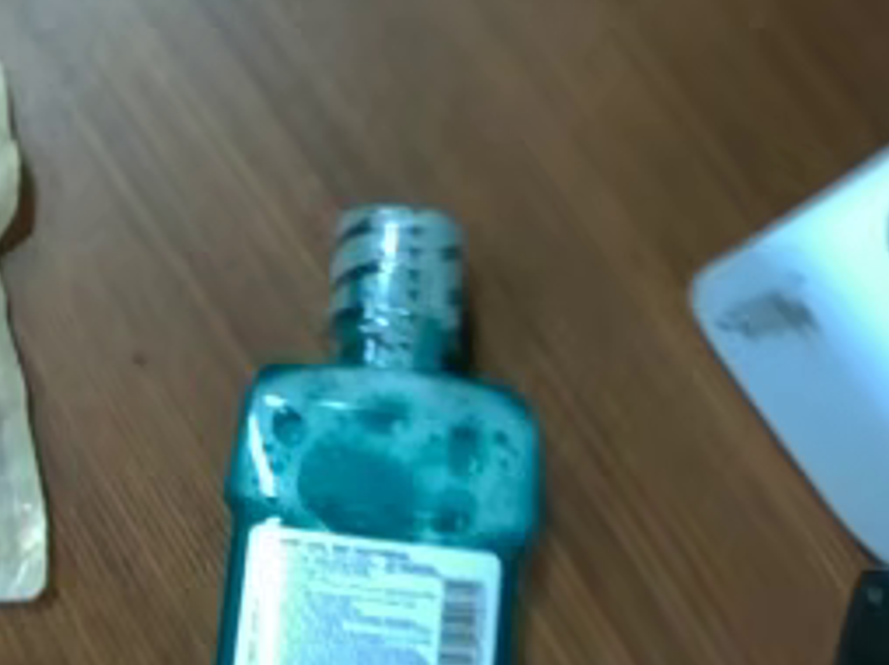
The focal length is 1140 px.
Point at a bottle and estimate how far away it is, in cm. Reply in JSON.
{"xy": [383, 488], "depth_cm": 25.4}
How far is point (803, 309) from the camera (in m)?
0.256
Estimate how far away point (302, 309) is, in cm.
30.7
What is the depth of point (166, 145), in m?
0.318
